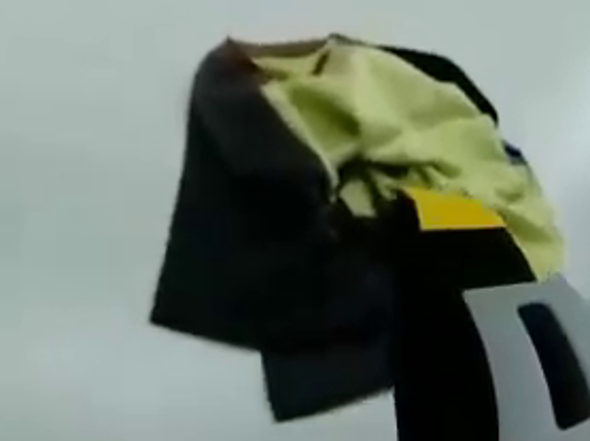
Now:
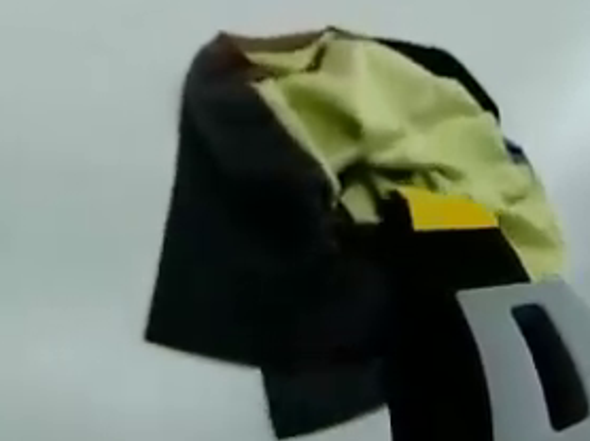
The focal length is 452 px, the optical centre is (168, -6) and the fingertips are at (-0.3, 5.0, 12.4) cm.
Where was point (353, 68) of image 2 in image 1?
[352, 69]
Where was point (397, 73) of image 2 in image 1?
[398, 76]
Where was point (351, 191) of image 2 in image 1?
[350, 186]
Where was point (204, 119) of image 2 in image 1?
[213, 120]
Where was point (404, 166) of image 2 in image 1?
[401, 162]
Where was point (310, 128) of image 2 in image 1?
[311, 125]
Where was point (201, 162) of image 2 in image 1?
[209, 162]
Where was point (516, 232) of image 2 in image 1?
[516, 229]
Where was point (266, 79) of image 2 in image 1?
[271, 81]
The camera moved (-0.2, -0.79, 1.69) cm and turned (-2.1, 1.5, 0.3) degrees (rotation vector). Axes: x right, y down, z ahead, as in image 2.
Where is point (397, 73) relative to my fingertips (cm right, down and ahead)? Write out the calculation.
Same point in image 1: (398, 76)
Lens distortion: large, but it has little effect on this depth
Without the rotation = (398, 76) rotated by (2.1, -1.5, -0.3) degrees = (382, 57)
Disparity in y = 57 − 73 = -16 px
Pixels from centre = 57 − (-6) = 63 px
Depth = (focal length × move down − pixels from centre × move ahead) ÷ disparity = (452 × (-0.79) − 63 × 1.69) ÷ (-16) = (-357.08 − 106.47) ÷ (-16) = -463.55 ÷ (-16) = 29.0 cm
Right of the camera ≈ 16.4 cm
Down from the camera ≈ 5.6 cm
Offset = (right, down, depth) − fingertips = (16.4, 5.6, 29.0) − (-0.3, 5.0, 12.4) = (16.7, 0.6, 16.6) cm
Between the fingers? no
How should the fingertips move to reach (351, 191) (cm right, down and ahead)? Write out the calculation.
Same point in image 1: (350, 186)
Lens distortion: large, but it has little effect on this depth
Without the rotation = (350, 186) rotated by (2.1, -1.5, -0.3) degrees = (335, 164)
Disparity in y = 164 − 191 = -27 px
Pixels from centre = 164 − (-6) = 170 px
Depth = (focal length × move down − pixels from centre × move ahead) ÷ disparity = (452 × (-0.79) − 170 × 1.69) ÷ (-27) = (-357.08 − 287.3) ÷ (-27) = -644.38 ÷ (-27) = 23.9 cm
Right of the camera ≈ 11.0 cm
Down from the camera ≈ 12.0 cm
Offset = (right, down, depth) − fingertips = (11.0, 12.0, 23.9) − (-0.3, 5.0, 12.4) = (11.3, 7.0, 11.5) cm
Between the fingers? no
